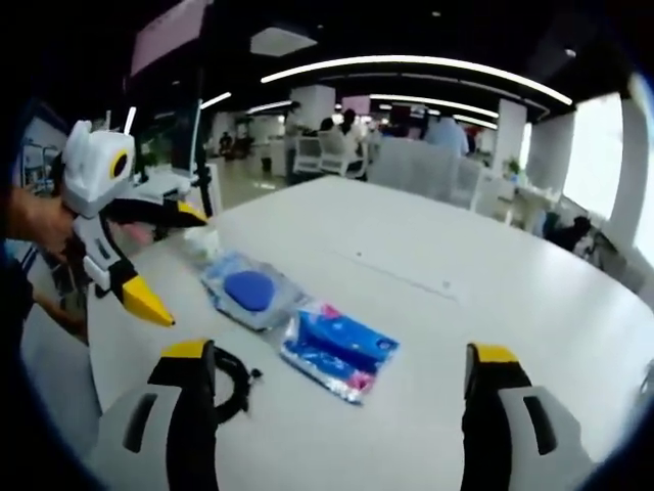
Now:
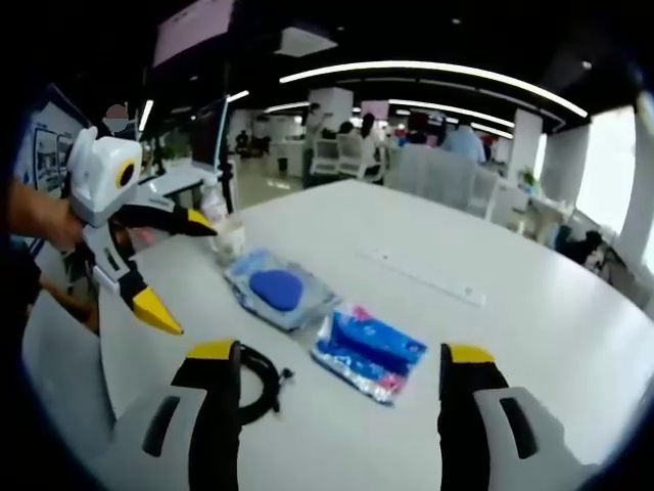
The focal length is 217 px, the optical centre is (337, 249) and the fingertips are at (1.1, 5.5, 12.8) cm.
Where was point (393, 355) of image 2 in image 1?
[362, 353]
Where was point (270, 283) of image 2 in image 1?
[242, 285]
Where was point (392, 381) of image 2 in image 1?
[362, 380]
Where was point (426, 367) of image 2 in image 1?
[397, 365]
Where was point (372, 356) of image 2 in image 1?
[340, 355]
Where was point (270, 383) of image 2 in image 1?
[239, 383]
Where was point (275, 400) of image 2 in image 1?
[244, 400]
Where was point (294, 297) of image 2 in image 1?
[265, 297]
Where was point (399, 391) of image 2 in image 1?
[368, 390]
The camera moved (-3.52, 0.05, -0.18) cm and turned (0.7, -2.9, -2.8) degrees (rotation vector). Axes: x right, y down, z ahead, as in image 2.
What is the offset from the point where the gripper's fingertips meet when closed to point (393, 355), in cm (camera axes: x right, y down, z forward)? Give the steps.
Match in image 1: (362, 353)
Lens distortion: too large to triangulate
Estimated depth ≈ 23.1 cm
Right of the camera ≈ 6.8 cm
Down from the camera ≈ 12.7 cm
From the fingertips = (right, down, depth) − fingertips = (6.8, 12.7, 23.1) − (1.1, 5.5, 12.8) = (5.7, 7.2, 10.3) cm
Would the fingertips close on that exact spot? no
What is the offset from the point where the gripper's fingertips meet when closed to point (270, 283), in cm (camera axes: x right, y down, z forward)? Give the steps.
Match in image 1: (242, 285)
Lens distortion: too large to triangulate
Estimated depth ≈ 36.3 cm
Right of the camera ≈ -11.6 cm
Down from the camera ≈ 6.1 cm
From the fingertips = (right, down, depth) − fingertips = (-11.6, 6.1, 36.3) − (1.1, 5.5, 12.8) = (-12.7, 0.6, 23.5) cm
Would the fingertips close on that exact spot? no
